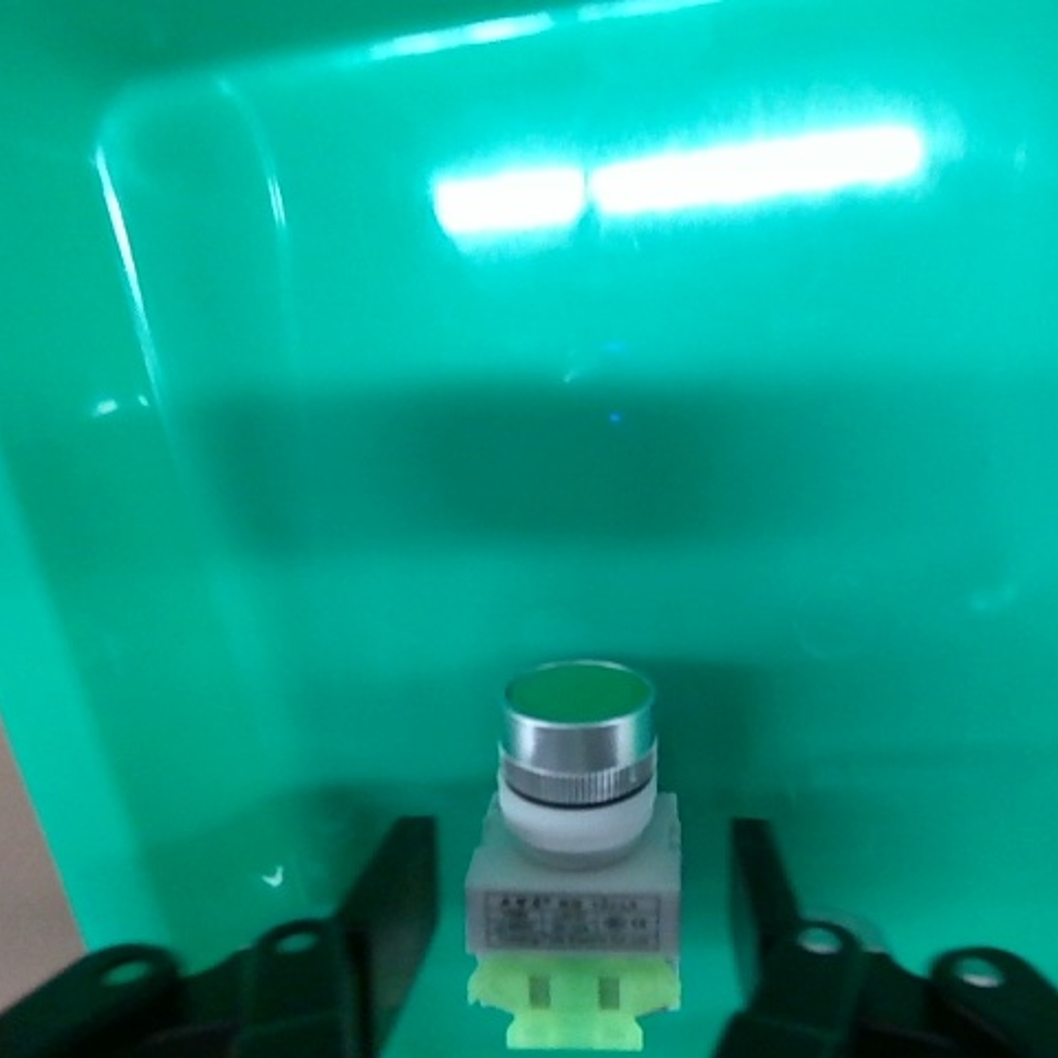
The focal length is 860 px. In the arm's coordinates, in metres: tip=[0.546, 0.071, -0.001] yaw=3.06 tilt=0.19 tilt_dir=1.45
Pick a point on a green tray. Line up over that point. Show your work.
Green tray: at (840, 364)
Where the gripper would land: (581, 861)
Error right in the image: about 0.048 m
Error up in the image: about 0.093 m
Image right, in the arm's axes = (cos(yaw), sin(yaw)) = (cos(3.06), sin(3.06)) = (-0.997, 0.082)
Image up, in the arm's axes = (-sin(yaw), cos(yaw)) = (-0.082, -0.997)
Move = error right * image right + error up * image up = 0.048 * (-0.997, 0.082) + 0.093 * (-0.082, -0.997) = (-0.055, -0.089) m
New position = tip + move = (0.546, 0.071) + (-0.055, -0.089) = (0.491, -0.018) m
Length of the move = sqrt((-0.055)^2 + (-0.089)^2) = 0.105 m
Lined up before the move (within 0.02 m)? 0.105 >= 0.02, so no
